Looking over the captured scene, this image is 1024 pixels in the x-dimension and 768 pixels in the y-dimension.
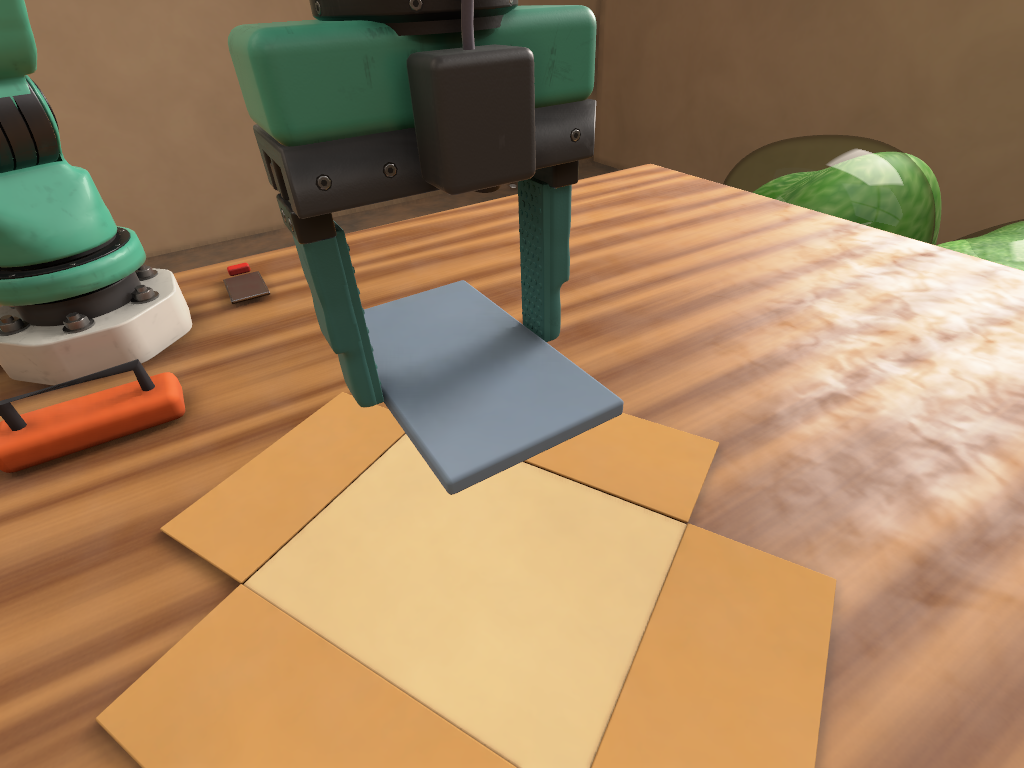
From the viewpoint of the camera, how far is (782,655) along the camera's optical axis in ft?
0.893

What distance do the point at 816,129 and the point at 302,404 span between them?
2.763 metres

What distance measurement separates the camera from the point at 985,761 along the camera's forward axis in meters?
0.236

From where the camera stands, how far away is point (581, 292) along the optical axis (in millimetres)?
615

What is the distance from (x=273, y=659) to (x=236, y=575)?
6.6 centimetres

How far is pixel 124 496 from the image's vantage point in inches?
15.28

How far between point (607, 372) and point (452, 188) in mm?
348

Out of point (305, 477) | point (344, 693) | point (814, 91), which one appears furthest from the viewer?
point (814, 91)

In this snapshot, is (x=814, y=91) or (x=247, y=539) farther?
(x=814, y=91)

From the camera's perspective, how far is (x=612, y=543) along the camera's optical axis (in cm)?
33.3

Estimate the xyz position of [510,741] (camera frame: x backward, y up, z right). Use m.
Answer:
(-0.248, -0.166, -0.001)

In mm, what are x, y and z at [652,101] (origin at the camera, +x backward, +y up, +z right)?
(-3169, 1676, 834)

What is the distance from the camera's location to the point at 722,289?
0.605 m

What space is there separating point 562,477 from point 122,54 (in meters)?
2.950

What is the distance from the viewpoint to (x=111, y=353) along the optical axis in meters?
0.512

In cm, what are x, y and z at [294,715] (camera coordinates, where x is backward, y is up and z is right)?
(-26.0, -16.1, -10.6)

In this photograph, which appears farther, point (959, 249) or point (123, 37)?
point (123, 37)

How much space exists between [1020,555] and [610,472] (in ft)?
0.798

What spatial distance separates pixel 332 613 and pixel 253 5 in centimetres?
301.3

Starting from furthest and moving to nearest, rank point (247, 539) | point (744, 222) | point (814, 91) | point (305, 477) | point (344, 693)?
1. point (814, 91)
2. point (744, 222)
3. point (305, 477)
4. point (247, 539)
5. point (344, 693)

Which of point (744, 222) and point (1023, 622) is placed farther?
point (744, 222)

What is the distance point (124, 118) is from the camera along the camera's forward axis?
238.9 centimetres

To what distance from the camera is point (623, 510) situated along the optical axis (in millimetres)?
354
